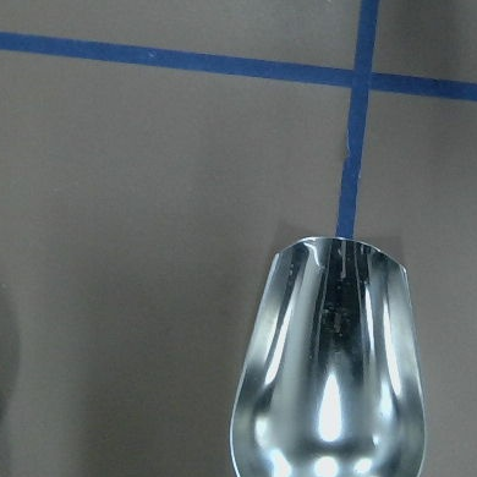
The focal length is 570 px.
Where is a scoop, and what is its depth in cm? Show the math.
Pixel: (328, 405)
Endpoints: (237, 387), (421, 387)
Size in the image = 421 - 237 = 184 px
Physical size ≈ 9.5 cm
Distance from the camera = focal length * physical size / size in the image = 570 * 9.5 / 184 = 29.4 cm
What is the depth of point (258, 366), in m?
0.29
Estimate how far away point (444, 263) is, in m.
0.32
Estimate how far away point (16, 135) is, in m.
0.32
